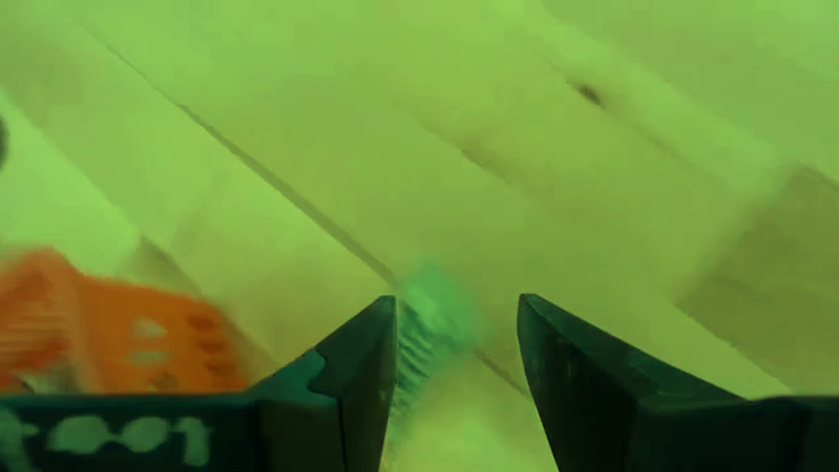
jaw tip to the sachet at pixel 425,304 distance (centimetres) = 1.5
